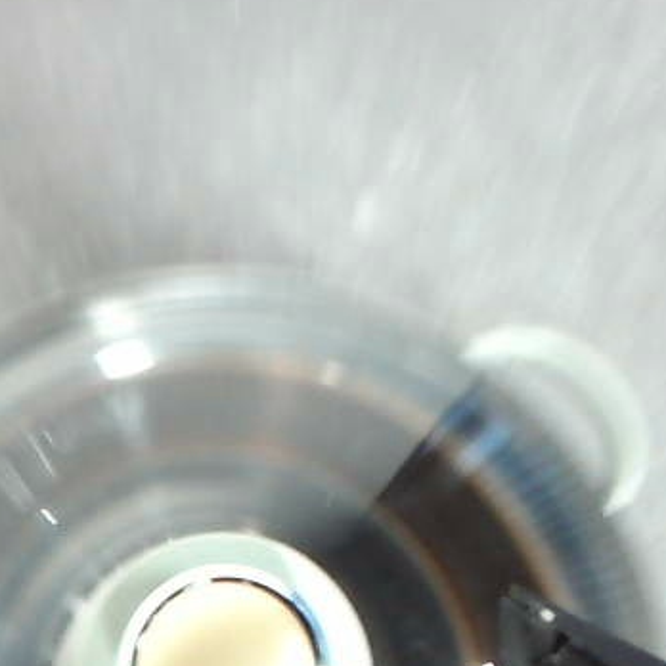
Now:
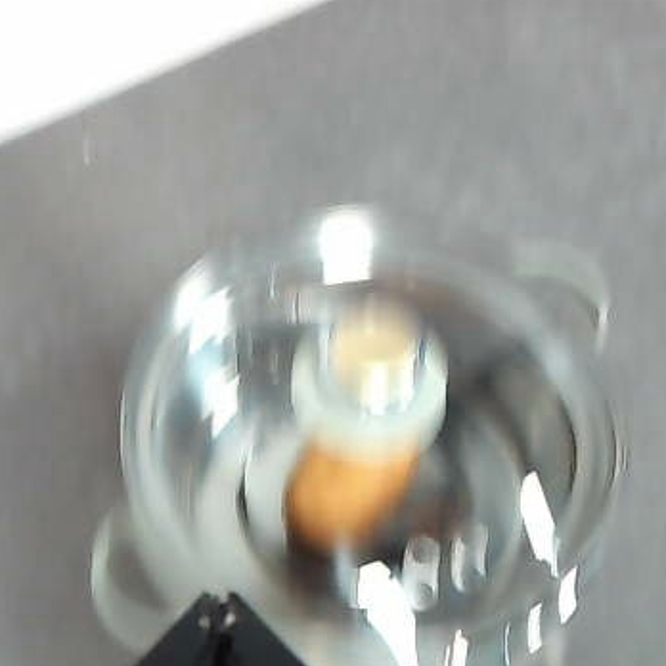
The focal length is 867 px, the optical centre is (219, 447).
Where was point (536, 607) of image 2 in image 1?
out of view
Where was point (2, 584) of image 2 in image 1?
out of view
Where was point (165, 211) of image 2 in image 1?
out of view
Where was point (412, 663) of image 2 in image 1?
out of view
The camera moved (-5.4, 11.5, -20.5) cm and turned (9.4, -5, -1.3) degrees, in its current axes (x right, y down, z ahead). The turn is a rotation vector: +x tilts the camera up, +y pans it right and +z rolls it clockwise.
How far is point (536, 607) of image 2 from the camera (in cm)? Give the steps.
Same point in image 1: out of view, so can't triangulate
Estimated depth ≈ 37.9 cm
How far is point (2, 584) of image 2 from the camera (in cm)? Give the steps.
Same point in image 1: out of view, so can't triangulate
Estimated depth ≈ 55.0 cm
